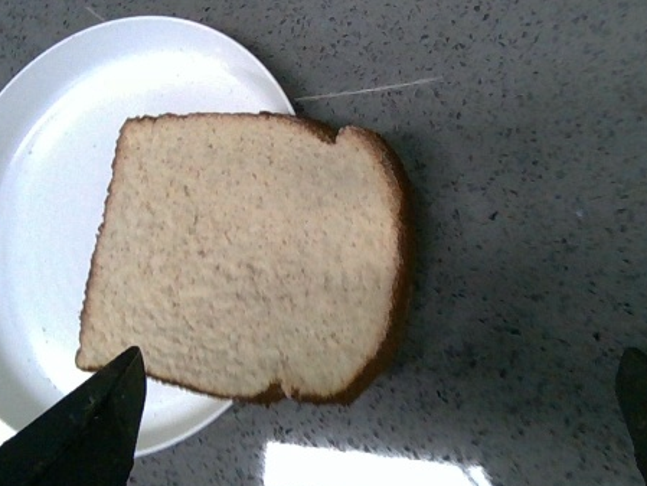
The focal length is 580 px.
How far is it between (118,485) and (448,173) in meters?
0.162

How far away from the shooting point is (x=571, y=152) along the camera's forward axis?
203mm

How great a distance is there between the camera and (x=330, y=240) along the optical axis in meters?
0.189

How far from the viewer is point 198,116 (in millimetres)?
224

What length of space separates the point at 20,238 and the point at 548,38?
249mm

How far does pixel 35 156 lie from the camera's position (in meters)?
0.278

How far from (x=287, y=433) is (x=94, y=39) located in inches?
7.61

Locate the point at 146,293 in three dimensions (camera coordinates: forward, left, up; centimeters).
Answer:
(22.2, 6.9, -2.0)

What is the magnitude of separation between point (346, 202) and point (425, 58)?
7.8 cm

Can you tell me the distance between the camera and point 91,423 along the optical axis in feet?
0.262

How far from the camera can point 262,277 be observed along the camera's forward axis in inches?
7.80

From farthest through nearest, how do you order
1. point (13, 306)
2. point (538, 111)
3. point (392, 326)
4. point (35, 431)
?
point (13, 306), point (538, 111), point (392, 326), point (35, 431)

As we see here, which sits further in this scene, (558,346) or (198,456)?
(198,456)

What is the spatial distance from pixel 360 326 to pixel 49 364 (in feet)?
0.516

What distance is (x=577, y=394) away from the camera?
189 millimetres

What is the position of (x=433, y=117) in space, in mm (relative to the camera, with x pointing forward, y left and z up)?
(222, -42, 49)

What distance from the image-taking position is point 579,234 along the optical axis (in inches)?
7.79

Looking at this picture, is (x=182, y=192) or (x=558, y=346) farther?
(x=182, y=192)

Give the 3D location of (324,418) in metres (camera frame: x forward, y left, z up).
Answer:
(0.216, -0.001, -0.066)

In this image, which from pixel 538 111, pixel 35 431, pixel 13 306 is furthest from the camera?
pixel 13 306

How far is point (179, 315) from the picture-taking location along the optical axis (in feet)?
0.697

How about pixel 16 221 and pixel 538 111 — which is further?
pixel 16 221
